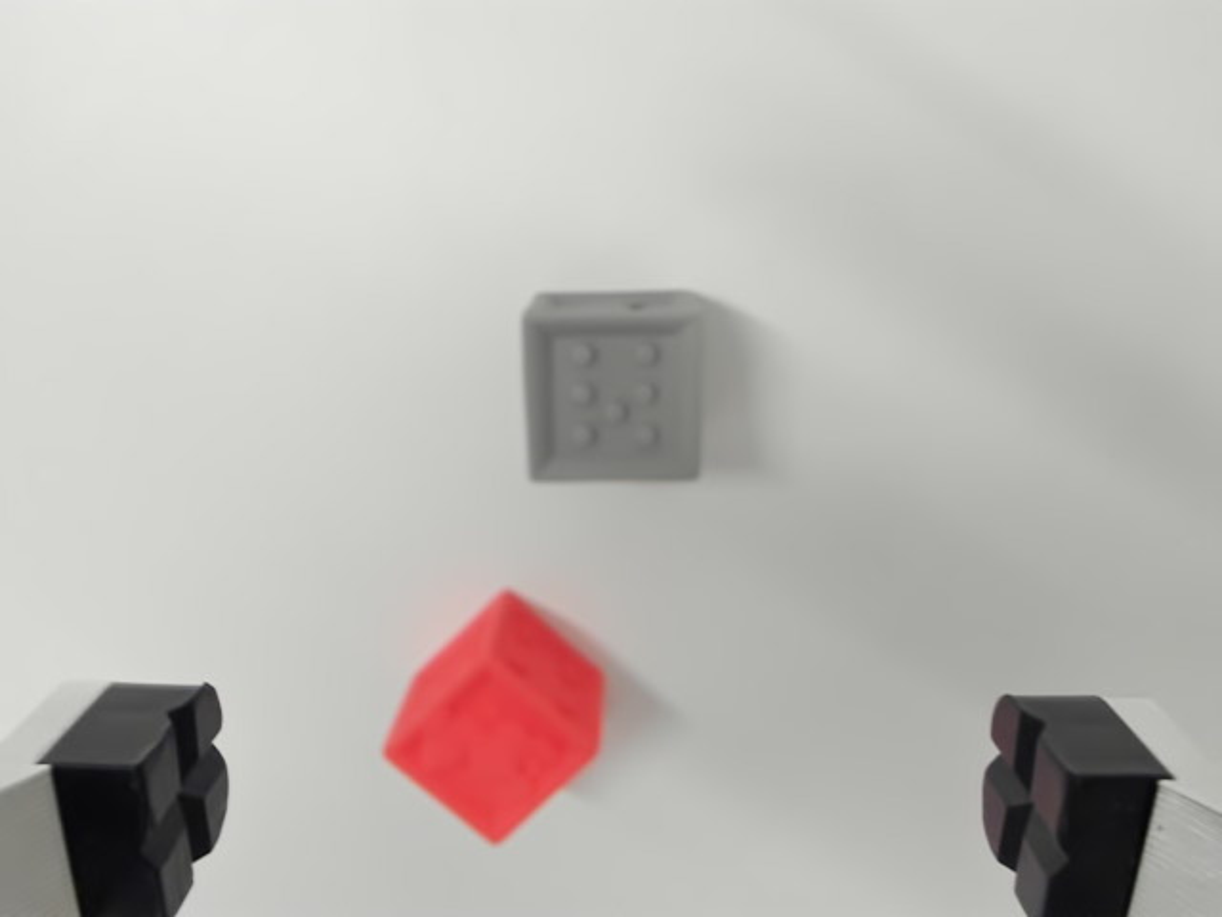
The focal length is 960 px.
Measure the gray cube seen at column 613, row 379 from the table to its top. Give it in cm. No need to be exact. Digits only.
5

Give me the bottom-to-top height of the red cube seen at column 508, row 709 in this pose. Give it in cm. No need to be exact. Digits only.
6

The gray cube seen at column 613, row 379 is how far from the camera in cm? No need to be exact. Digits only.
30

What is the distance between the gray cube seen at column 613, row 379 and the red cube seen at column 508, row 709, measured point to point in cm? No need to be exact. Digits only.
12

